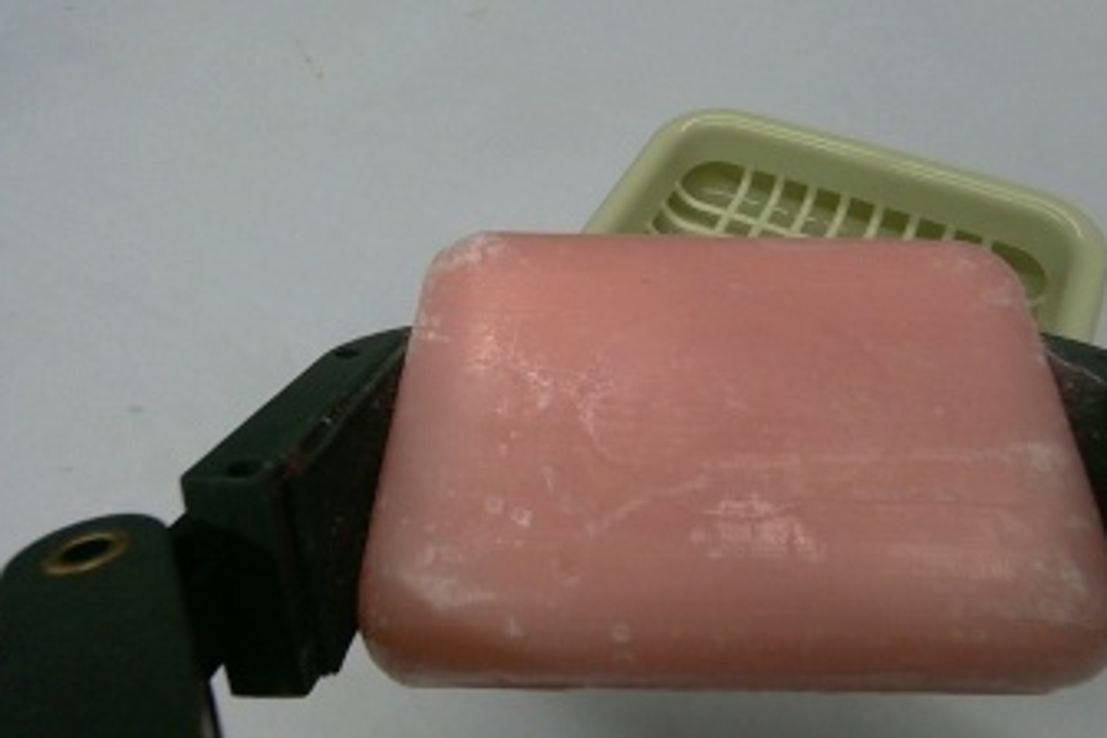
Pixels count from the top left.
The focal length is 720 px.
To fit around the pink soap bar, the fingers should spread 0.05 metres.
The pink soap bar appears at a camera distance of 0.07 metres.
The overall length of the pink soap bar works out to 0.07 metres.
